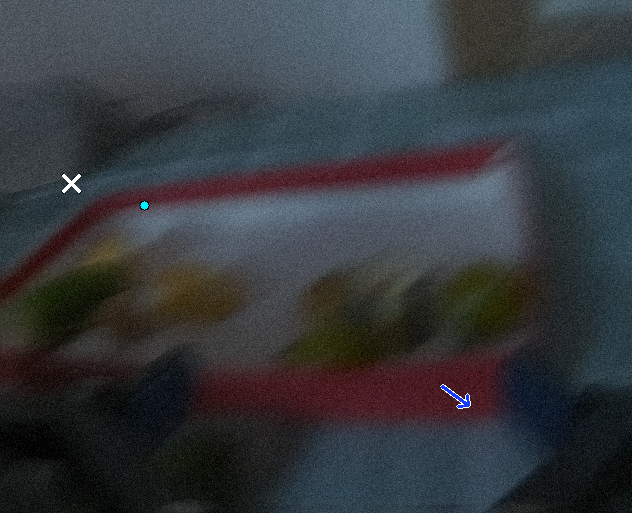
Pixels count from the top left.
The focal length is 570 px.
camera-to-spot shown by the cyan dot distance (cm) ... 42
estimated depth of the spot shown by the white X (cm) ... 60
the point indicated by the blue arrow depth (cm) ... 20
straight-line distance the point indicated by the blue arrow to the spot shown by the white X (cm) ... 54
